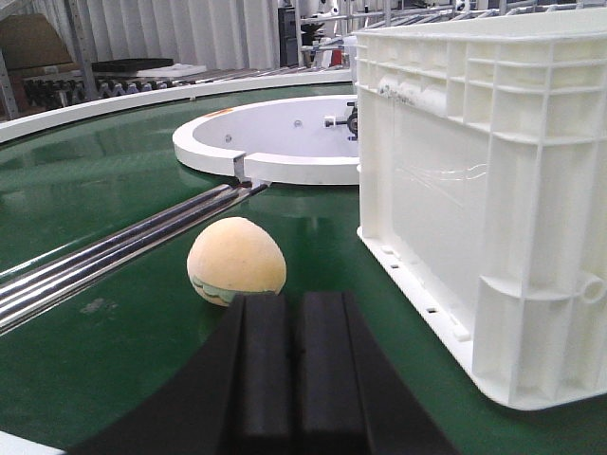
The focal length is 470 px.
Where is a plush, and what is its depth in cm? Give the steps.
Position in the image: (236, 261)
Edges: (187, 271), (280, 249)
Apparent size = √((280 − 187)² + (271 − 249)²) = 96 px
Actual size ≈ 8.3 cm
Distance from the camera = focal length × actual size ÷ apparent size = 470 × 8.3 ÷ 96 = 40.6 cm
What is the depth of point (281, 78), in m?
1.769
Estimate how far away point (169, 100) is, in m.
1.663
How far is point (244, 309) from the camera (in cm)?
10.5
